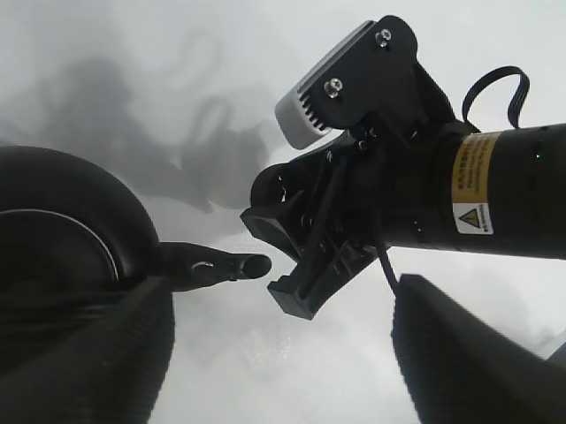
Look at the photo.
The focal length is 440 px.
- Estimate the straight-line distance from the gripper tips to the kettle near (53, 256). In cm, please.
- 12.6 cm
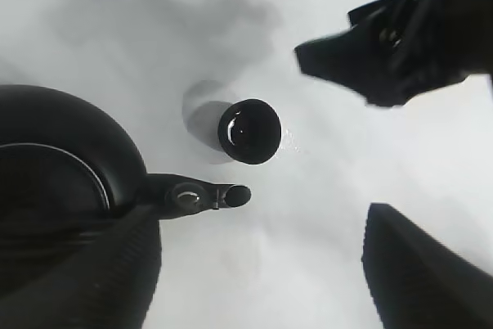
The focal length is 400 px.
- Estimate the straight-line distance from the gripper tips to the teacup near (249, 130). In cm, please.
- 21.7 cm
